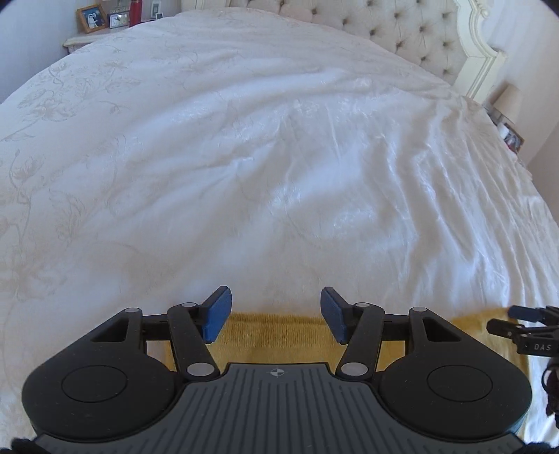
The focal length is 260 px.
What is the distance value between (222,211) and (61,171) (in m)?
0.191

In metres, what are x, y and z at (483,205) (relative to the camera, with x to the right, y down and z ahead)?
(0.433, -0.060, 0.418)

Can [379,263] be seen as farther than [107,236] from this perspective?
Yes

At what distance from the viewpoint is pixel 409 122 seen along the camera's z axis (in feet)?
1.721

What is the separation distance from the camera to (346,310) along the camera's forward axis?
10.8 cm

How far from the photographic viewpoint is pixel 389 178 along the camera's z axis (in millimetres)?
350

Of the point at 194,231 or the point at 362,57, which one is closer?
the point at 194,231

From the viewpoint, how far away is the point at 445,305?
0.773 ft

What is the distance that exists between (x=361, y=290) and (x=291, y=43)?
74.4 cm

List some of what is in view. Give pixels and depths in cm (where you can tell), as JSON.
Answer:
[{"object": "tufted headboard", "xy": [402, 31], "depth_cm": 91.5}, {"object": "mustard-yellow knitted garment", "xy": [273, 331], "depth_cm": 17.6}, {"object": "lamp", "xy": [508, 102]}, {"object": "nightstand", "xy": [80, 40]}, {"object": "white bedspread", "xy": [279, 157], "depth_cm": 30.0}, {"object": "red bottle", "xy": [136, 12]}]

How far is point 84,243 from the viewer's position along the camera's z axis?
17.9 centimetres

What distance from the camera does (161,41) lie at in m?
0.444

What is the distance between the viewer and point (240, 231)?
225mm

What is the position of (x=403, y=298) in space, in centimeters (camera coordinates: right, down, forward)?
(12.5, 6.3, 23.0)

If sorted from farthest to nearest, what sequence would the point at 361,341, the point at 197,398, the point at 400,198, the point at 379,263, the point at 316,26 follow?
the point at 316,26 > the point at 400,198 > the point at 379,263 > the point at 361,341 > the point at 197,398

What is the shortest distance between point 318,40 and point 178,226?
0.867 metres

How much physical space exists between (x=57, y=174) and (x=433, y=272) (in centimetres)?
43.2

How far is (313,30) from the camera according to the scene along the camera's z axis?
0.776 m
